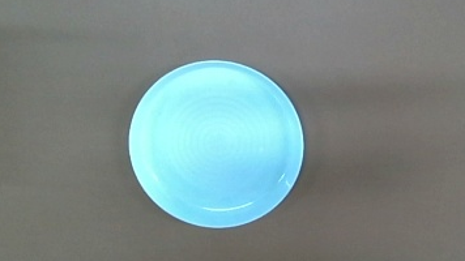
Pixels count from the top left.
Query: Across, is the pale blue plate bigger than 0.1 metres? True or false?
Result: True.
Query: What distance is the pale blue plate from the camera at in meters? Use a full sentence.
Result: The pale blue plate appears at a camera distance of 0.551 metres.
